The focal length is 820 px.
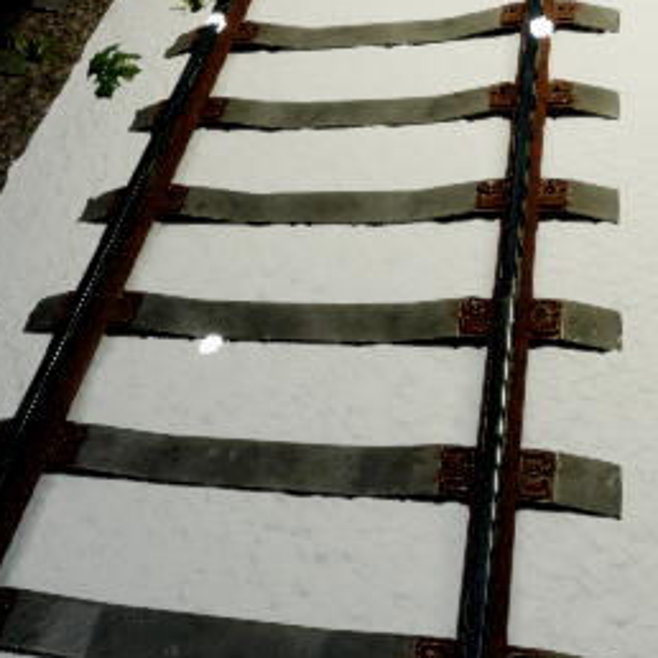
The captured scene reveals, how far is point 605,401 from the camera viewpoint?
337 centimetres

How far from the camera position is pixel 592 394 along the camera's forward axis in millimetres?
3394

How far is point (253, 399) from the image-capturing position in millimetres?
3832

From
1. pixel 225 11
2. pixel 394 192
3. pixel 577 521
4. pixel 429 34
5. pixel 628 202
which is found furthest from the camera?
pixel 225 11

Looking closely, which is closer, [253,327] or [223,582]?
[223,582]

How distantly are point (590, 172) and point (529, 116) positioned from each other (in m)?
0.43

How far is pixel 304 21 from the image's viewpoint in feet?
18.2

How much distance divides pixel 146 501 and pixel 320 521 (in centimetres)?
81

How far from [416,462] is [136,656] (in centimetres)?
130

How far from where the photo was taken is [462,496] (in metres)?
3.19

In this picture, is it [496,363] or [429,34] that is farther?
[429,34]

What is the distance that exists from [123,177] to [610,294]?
9.62 feet

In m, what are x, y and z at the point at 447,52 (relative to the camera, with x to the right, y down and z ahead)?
(0.75, -1.73, 4.97)

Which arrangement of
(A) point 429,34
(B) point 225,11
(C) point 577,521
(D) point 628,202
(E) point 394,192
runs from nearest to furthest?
(C) point 577,521 → (D) point 628,202 → (E) point 394,192 → (A) point 429,34 → (B) point 225,11

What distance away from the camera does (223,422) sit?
12.5ft

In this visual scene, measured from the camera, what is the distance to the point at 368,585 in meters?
3.17

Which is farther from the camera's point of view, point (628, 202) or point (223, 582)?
point (628, 202)

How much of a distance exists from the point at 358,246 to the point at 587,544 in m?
1.90

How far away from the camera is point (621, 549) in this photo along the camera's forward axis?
3009mm

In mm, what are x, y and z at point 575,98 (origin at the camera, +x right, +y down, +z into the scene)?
(1366, -1275, 4358)

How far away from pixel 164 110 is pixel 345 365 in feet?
6.79

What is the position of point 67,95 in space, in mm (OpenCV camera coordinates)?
(-1810, -1645, 5830)

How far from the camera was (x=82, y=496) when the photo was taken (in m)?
3.75
